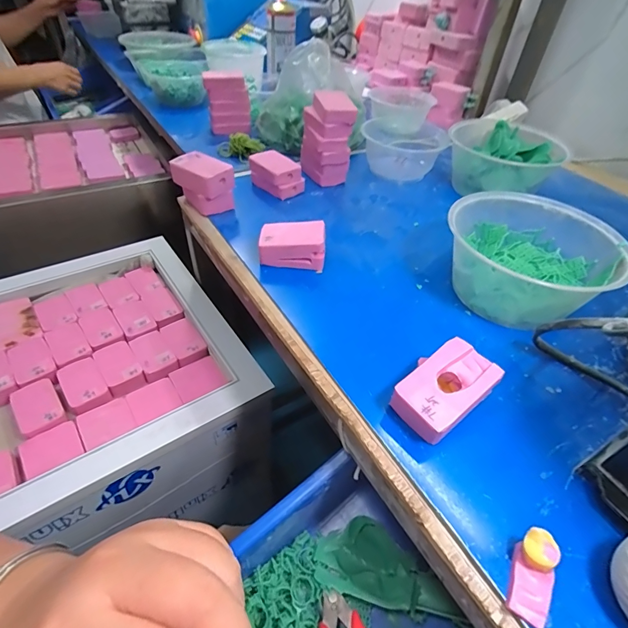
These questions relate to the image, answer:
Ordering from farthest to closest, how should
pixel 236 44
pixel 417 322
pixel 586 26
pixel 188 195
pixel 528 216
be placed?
pixel 236 44, pixel 586 26, pixel 188 195, pixel 528 216, pixel 417 322

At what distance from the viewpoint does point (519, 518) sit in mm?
252

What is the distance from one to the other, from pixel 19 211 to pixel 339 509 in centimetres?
73.2

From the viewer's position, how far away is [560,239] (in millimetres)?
422

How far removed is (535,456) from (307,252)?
0.273 m

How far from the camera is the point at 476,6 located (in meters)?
0.748

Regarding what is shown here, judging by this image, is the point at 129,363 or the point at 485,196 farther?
the point at 129,363

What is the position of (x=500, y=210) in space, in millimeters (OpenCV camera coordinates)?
(209, -116, 430)

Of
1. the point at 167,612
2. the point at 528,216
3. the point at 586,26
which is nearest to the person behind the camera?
the point at 167,612

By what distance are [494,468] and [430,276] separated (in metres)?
0.221

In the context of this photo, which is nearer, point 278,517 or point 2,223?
point 278,517

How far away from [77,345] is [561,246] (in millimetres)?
626

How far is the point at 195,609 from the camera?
0.443ft

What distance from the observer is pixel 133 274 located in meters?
0.667

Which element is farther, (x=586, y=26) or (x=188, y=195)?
(x=586, y=26)

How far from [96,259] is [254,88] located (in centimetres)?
42.1

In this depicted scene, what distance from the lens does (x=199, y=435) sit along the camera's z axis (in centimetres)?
46.4

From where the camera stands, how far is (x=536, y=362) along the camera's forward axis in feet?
1.155

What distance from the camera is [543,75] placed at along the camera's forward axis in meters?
0.730

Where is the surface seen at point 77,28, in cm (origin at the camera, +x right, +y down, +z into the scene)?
(-83.1, -100.3, 135.0)

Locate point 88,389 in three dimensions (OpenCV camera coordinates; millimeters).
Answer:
(-288, 96, 489)

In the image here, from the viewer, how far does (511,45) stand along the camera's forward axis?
757 mm

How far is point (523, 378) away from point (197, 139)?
2.114ft
